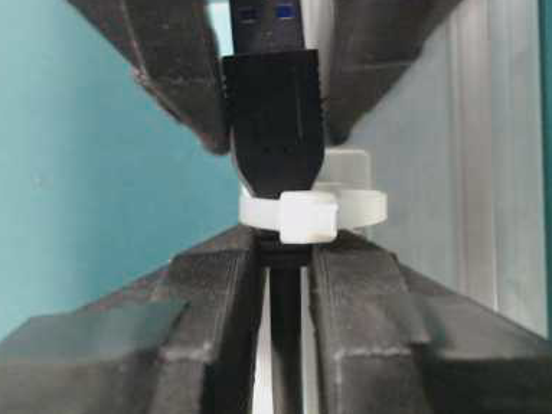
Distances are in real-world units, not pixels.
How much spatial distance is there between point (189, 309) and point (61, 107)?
12.1 cm

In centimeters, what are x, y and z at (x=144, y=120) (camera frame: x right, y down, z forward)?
(-2.9, -1.9, 20.6)

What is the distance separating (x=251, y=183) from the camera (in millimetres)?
149

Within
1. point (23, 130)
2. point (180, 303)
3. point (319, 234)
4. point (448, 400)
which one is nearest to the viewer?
point (448, 400)

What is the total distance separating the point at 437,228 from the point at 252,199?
48 millimetres

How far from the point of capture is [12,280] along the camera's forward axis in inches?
8.21

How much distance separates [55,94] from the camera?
0.676 ft

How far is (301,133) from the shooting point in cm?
14.6

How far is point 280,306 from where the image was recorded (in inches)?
6.00

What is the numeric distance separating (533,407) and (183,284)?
0.048 m

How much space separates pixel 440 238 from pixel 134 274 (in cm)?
6.9

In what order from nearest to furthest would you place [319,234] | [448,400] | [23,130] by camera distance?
1. [448,400]
2. [319,234]
3. [23,130]

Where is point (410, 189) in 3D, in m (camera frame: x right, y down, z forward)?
(0.026, -0.003, 0.183)

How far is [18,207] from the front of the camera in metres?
0.207

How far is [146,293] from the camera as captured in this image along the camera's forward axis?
10.5cm

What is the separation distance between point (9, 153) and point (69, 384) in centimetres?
14.4

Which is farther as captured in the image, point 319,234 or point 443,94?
point 443,94

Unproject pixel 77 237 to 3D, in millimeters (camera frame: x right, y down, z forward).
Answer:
(-44, 7, 208)

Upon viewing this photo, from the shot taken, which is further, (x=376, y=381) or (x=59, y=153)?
(x=59, y=153)

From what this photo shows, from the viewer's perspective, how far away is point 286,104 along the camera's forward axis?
14.5 cm

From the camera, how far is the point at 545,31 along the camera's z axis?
206 millimetres

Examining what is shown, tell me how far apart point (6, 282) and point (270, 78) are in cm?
9.4

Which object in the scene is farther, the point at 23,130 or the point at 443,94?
the point at 23,130
